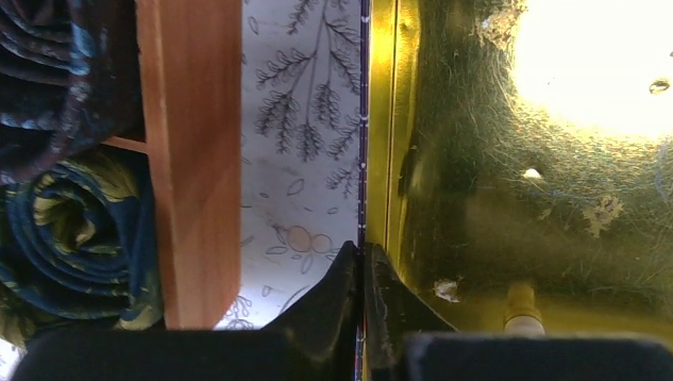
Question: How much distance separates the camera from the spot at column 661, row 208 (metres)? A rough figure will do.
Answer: Around 0.15 m.

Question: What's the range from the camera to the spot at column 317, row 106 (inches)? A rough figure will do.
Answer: It's roughly 7 in from the lens.

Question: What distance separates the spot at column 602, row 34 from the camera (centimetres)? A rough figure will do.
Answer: The depth is 13 cm.

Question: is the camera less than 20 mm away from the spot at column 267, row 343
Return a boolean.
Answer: False

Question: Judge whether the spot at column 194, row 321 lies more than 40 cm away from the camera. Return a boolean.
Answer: False

